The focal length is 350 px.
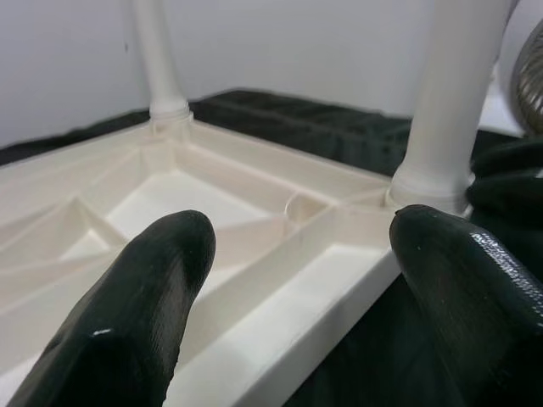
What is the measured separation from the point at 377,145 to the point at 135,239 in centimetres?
37.1

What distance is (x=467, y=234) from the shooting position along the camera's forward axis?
0.235 feet

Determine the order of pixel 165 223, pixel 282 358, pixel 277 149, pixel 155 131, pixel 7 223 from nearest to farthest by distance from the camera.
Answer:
1. pixel 165 223
2. pixel 282 358
3. pixel 7 223
4. pixel 277 149
5. pixel 155 131

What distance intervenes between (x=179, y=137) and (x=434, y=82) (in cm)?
26.8

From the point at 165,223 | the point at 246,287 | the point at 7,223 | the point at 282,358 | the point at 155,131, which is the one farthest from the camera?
the point at 155,131

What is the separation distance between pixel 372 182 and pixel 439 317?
6.79 inches

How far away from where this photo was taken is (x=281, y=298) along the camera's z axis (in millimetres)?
190

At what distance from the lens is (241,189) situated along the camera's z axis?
294mm

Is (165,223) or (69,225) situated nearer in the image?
(165,223)

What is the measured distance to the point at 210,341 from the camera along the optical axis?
0.548ft

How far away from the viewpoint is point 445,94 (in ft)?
0.61

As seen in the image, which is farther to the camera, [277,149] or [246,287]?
[277,149]

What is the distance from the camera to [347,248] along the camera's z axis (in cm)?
21.9

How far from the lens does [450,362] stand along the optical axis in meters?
0.07

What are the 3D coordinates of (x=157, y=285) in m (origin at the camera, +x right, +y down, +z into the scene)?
(-0.021, 0.014, 0.063)

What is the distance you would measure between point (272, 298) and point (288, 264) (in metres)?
0.02

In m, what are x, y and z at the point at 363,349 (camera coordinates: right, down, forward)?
(0.044, 0.070, 0.169)

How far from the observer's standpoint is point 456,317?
7.2 centimetres

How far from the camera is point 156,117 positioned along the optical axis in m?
0.41

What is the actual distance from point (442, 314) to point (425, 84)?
6.17 inches

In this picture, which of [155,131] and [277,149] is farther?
[155,131]

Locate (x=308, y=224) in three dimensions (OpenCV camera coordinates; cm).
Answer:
(2.2, 1.1, 21.4)

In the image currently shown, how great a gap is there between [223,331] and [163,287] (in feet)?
0.39
